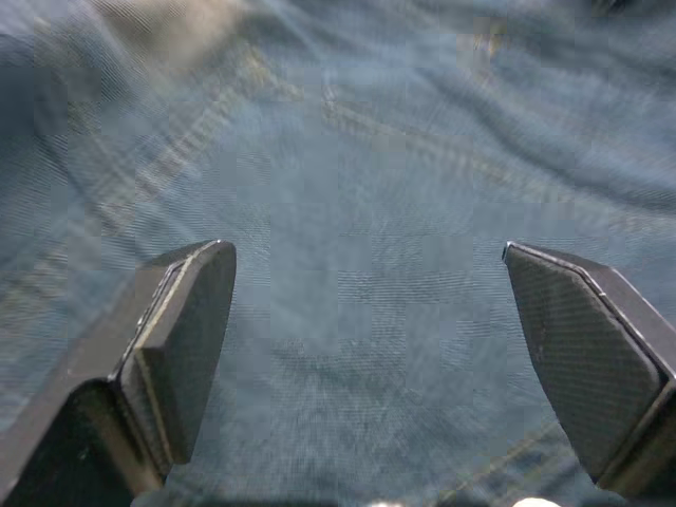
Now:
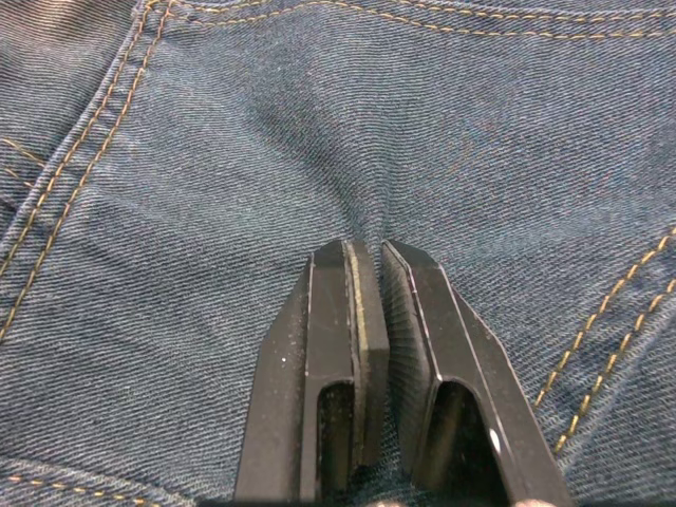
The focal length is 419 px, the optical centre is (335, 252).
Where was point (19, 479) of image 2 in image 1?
out of view
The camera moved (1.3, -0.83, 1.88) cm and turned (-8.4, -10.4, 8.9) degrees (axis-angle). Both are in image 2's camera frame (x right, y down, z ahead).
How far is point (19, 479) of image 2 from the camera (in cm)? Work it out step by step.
Same point in image 1: out of view, so can't triangulate
Estimated depth ≈ 8.0 cm
